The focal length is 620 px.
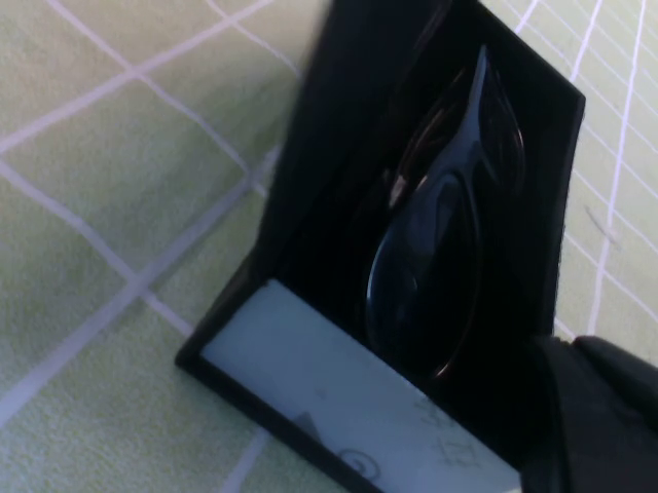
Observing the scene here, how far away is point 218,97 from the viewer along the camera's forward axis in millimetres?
171

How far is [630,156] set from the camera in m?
0.334

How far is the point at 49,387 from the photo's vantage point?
10.9 cm

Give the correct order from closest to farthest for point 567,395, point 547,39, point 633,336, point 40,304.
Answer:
point 567,395 → point 40,304 → point 633,336 → point 547,39

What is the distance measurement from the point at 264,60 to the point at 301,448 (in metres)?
0.119

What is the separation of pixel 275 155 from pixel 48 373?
86mm

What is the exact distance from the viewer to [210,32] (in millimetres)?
184

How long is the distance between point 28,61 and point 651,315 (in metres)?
0.244

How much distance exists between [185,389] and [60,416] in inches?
0.93

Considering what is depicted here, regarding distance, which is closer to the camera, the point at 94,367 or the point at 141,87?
the point at 94,367

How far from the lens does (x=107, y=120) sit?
5.72 inches

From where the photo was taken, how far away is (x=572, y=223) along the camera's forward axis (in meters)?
0.265

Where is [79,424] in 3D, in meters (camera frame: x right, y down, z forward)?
(-0.043, 0.030, 0.109)

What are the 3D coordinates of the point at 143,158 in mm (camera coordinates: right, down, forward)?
(-42, -23, 145)

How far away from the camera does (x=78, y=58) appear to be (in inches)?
5.96

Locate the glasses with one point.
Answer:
[442,236]

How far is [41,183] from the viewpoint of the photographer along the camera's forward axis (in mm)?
128

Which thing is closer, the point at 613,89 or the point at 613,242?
the point at 613,242
